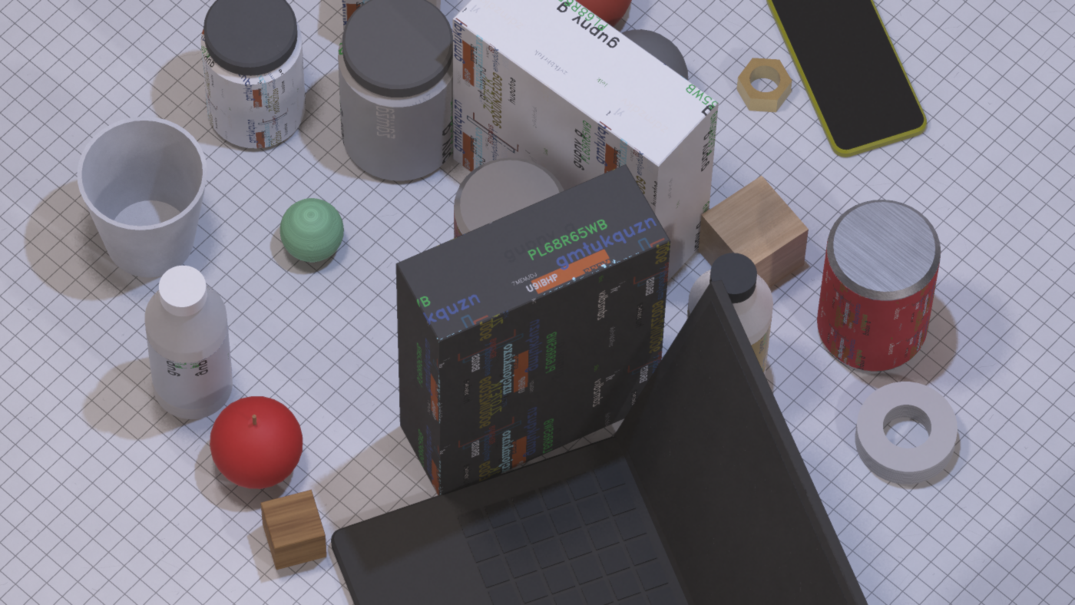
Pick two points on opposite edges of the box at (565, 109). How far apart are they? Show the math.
True size ≈ 19.5 cm
Edge pixels: (453, 47), (710, 190)
Size in pixels = √((710 - 453)² + (190 - 47)²) = 294 px
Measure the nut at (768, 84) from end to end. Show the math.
True size ≈ 3.6 cm
Edge pixels: (737, 83), (791, 86)
Size in pixels = √((791 - 737)² + (86 - 83)²) = 54 px
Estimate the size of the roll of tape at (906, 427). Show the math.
True size ≈ 7.0 cm
Edge pixels: (897, 483), (914, 382)
Size in pixels = √((914 - 897)² + (483 - 382)²) = 102 px
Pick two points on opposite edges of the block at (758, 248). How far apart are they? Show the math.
True size ≈ 6.8 cm
Edge pixels: (726, 199), (780, 280)
Size in pixels = √((780 - 726)² + (280 - 199)²) = 97 px
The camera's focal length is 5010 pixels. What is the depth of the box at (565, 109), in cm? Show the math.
Depth = focal length · true size / size in pixels = 5010 · 19.5 / 294 = 332.3 cm
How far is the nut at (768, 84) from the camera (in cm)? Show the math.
Depth = focal length · true size / size in pixels = 5010 · 3.6 / 54 = 334.0 cm
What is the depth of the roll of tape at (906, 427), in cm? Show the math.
Depth = focal length · true size / size in pixels = 5010 · 7.0 / 102 = 343.8 cm
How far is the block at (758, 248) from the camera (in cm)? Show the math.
Depth = focal length · true size / size in pixels = 5010 · 6.8 / 97 = 351.2 cm
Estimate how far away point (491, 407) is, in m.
3.186
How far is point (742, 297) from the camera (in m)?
3.201
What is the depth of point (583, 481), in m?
3.265
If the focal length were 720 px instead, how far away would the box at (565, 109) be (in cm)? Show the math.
Depth = focal length · true size / size in pixels = 720 · 19.5 / 294 = 47.8 cm
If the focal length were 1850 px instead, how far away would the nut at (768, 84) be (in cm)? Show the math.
Depth = focal length · true size / size in pixels = 1850 · 3.6 / 54 = 123.3 cm
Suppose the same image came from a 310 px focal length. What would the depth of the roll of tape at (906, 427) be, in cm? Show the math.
Depth = focal length · true size / size in pixels = 310 · 7.0 / 102 = 21.3 cm
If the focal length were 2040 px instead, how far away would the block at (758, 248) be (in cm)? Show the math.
Depth = focal length · true size / size in pixels = 2040 · 6.8 / 97 = 143.0 cm
